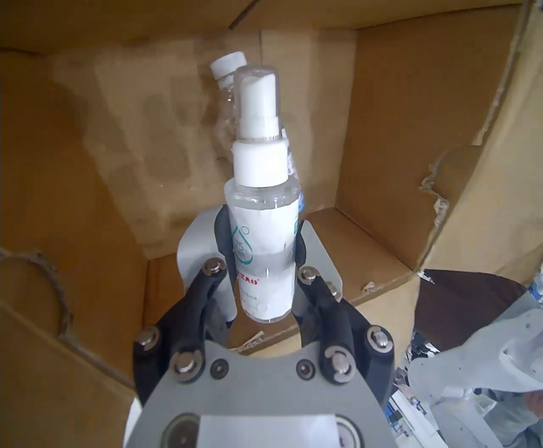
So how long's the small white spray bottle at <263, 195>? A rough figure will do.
About 14 cm, I think.

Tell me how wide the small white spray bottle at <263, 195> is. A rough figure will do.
The small white spray bottle at <263, 195>: about 4 cm.

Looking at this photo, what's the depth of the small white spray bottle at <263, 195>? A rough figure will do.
Its depth is about 10 cm.

